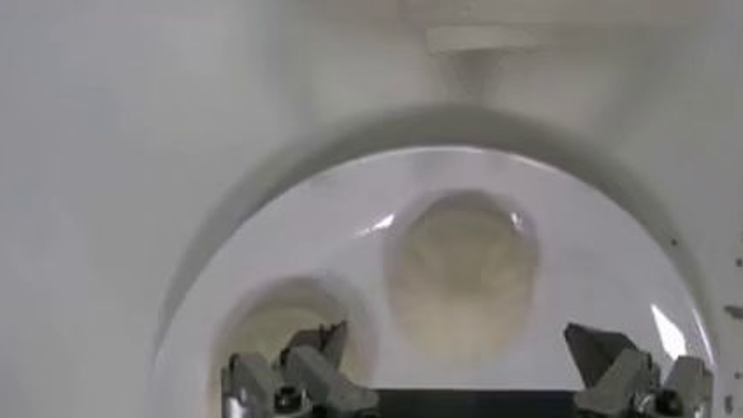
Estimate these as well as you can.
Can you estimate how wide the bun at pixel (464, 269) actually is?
The bun at pixel (464, 269): about 8.7 centimetres.

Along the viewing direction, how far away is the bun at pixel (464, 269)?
31.8 centimetres from the camera.

